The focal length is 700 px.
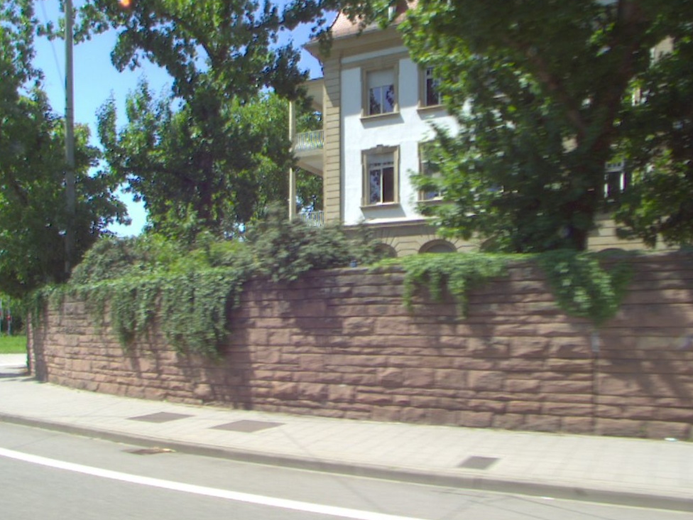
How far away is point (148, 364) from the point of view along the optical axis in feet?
47.1

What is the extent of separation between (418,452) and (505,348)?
2.29 m

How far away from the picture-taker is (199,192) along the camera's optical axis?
24583mm

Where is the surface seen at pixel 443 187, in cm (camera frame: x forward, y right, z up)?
(1336, 179, 128)

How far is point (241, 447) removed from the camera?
9.20 meters

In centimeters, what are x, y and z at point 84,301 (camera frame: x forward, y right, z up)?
(1650, -633, -95)

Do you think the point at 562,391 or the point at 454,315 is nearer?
the point at 562,391

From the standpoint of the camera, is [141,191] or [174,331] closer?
[174,331]

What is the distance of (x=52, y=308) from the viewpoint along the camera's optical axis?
17677 mm

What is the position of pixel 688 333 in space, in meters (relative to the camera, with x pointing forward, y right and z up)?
(9.26, 4.39, -0.93)

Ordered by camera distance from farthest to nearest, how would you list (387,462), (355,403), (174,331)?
(174,331) → (355,403) → (387,462)

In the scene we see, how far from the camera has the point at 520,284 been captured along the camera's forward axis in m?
10.2

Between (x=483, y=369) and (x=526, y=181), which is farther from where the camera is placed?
(x=526, y=181)

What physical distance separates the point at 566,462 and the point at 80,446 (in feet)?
21.4

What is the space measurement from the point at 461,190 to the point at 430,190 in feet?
2.61

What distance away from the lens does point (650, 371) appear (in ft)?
30.9

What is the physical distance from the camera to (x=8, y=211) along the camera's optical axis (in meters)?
21.4

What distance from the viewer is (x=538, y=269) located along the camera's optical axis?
1011cm

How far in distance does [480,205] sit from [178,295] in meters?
6.54

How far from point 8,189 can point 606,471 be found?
2048 cm

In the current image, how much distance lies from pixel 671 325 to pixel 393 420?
413 cm

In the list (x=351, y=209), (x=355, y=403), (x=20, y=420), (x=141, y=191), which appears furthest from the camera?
(x=351, y=209)

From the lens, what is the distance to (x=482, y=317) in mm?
10407
